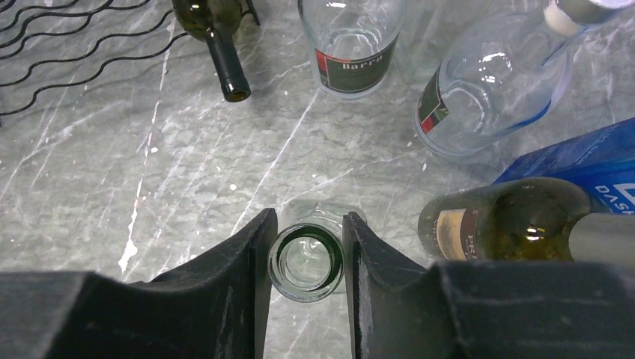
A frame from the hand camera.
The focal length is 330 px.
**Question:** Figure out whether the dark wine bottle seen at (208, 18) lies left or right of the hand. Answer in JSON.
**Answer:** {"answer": "left"}

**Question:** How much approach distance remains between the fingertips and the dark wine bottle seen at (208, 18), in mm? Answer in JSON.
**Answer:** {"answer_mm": 274}

